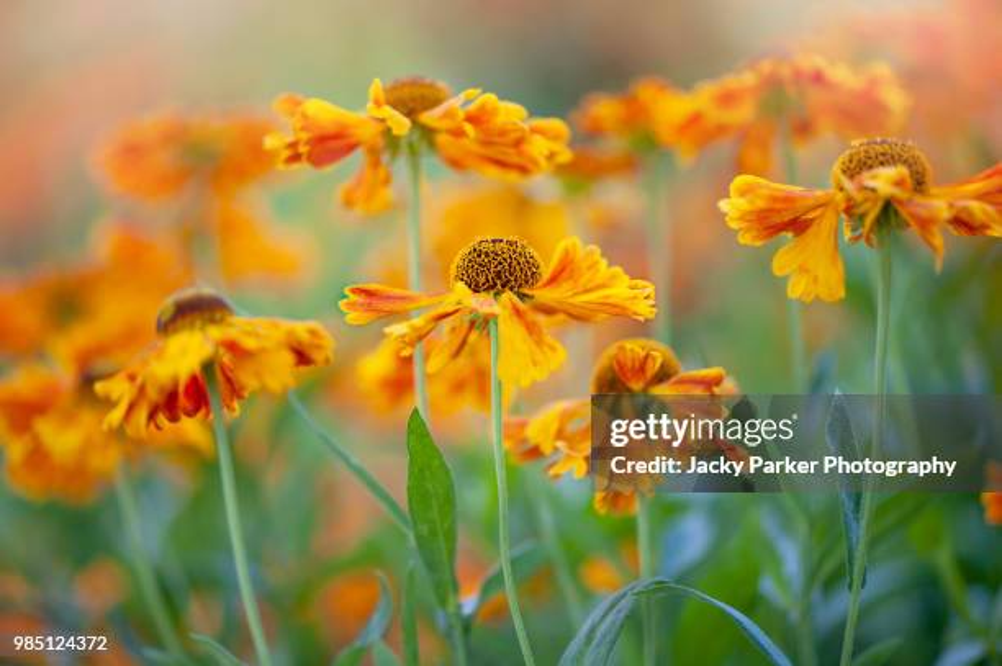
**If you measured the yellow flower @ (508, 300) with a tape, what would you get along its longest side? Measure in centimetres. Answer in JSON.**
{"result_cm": 5.8}

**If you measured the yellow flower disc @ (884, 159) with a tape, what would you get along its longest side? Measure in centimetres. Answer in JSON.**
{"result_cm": 1.7}

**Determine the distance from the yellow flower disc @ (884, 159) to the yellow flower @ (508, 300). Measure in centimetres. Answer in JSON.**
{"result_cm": 7.7}

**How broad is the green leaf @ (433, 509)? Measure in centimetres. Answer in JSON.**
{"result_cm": 0.8}

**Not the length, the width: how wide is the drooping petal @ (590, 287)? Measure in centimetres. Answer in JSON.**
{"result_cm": 1.4}

